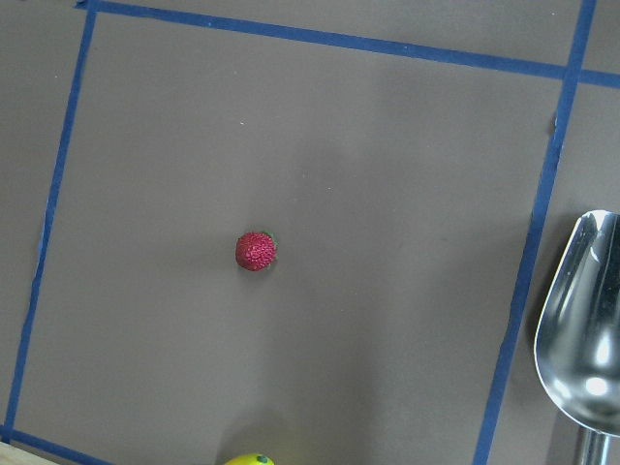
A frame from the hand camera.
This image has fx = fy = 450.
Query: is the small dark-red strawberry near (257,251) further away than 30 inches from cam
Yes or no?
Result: no
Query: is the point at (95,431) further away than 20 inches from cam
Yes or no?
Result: no
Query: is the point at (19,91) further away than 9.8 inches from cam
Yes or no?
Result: yes
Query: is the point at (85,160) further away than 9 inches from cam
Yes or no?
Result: yes
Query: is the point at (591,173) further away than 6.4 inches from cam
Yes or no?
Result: yes
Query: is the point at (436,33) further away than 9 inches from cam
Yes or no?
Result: yes
